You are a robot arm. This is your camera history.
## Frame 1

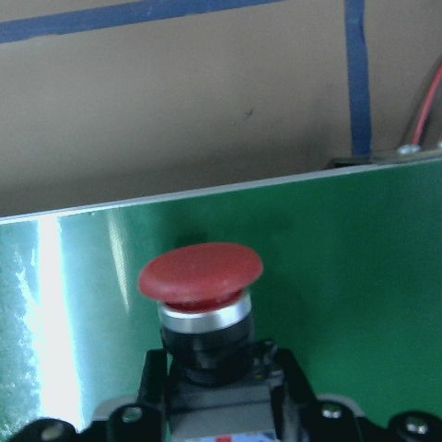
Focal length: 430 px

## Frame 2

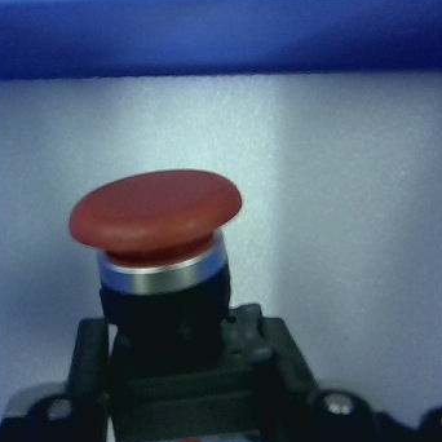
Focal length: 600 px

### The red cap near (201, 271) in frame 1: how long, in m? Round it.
approx. 0.04 meters

